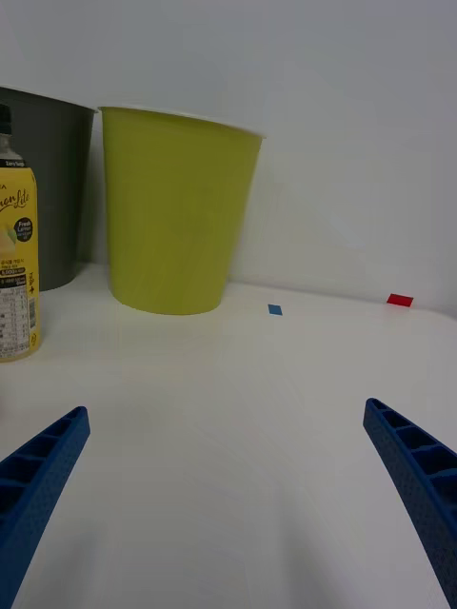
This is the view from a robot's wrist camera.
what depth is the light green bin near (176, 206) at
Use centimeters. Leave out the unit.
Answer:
41.6
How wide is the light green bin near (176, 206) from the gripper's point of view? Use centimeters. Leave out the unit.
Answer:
16.8
